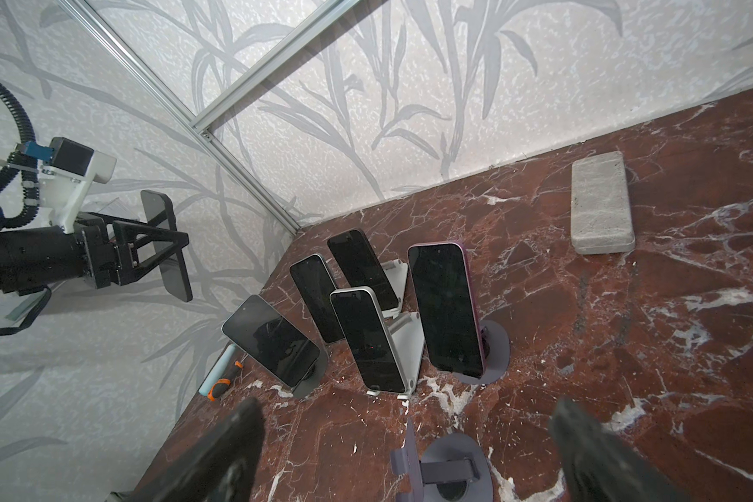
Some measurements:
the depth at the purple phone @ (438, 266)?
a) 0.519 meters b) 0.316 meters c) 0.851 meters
b)
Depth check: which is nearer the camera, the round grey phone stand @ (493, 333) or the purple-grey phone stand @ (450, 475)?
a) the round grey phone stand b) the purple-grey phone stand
b)
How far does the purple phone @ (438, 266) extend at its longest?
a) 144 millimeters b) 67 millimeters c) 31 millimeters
a)
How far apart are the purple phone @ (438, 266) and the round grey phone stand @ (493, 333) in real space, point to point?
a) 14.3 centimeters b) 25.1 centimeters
a)
